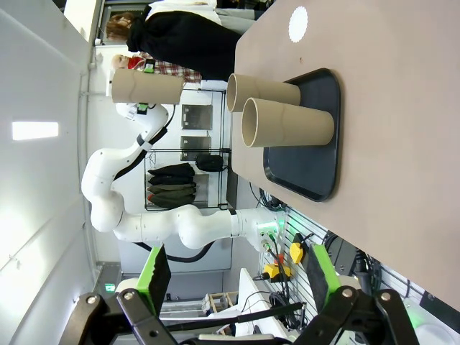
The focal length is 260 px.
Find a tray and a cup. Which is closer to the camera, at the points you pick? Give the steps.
Tray: at (304, 169), depth: about 56.4 cm
Cup: at (272, 123), depth: about 40.8 cm
Compare the depths: 40.8 < 56.4
Closer to the camera: cup
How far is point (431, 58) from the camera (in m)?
0.231
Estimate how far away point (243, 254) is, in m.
3.879
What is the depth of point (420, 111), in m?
0.265
